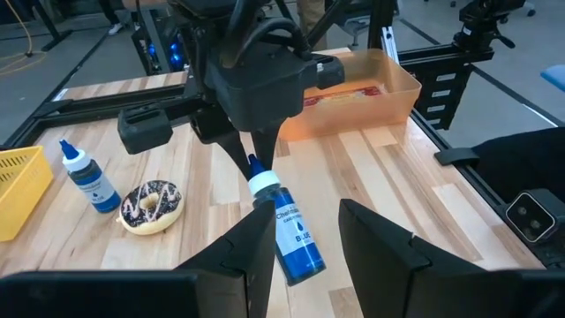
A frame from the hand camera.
Input: To slide the blue nozzle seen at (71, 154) toward the centre of the photo, which side of it should you push on, left or right?
Output: left
Input: Poking the blue nozzle so it moves away from the image's vertical centre line: left or right side?
Output: right
Input: Discarding the one that sits lower in the picture, which of the blue nozzle or the dark donut is kept?
Output: the blue nozzle
Input: The dark donut would linger in the frame longest under a pan in which direction, right or left?
Output: left
